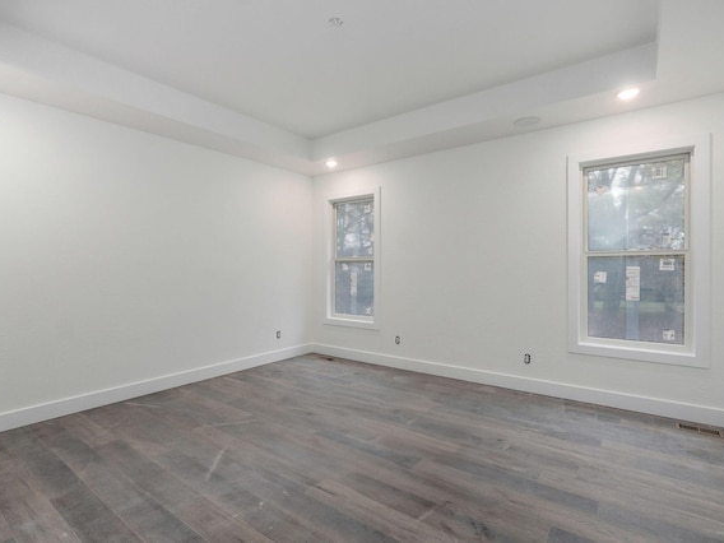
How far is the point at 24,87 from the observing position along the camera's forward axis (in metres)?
3.02

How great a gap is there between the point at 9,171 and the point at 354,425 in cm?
341

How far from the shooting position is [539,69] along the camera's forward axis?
3228 millimetres

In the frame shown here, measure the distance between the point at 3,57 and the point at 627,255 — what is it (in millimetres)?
5062

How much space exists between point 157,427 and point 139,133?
2.80m

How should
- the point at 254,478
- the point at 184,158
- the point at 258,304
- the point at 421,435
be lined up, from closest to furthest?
the point at 254,478 < the point at 421,435 < the point at 184,158 < the point at 258,304

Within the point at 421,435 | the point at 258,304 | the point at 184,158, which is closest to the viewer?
the point at 421,435

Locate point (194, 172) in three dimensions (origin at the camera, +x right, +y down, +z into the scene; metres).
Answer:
(-1.86, -1.10, 4.37)

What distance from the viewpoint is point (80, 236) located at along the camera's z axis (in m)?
3.54

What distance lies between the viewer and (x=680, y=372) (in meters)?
3.09

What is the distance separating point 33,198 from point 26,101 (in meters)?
0.78

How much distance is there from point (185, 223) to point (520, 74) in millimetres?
3656

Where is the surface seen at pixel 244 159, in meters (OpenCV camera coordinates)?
(-1.47, -1.40, 4.89)

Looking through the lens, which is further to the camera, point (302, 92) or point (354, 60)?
point (302, 92)

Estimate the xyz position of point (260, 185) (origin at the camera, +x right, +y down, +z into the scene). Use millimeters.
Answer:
(-1317, -1123, 5087)

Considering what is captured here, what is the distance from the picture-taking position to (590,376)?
350 centimetres

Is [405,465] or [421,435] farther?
[421,435]

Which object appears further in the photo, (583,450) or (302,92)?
(302,92)

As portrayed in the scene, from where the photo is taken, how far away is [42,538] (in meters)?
1.84

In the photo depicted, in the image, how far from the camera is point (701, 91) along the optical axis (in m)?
2.94

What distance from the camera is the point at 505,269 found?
3998 millimetres

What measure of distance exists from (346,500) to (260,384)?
2364 millimetres

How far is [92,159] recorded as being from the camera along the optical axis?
11.8ft
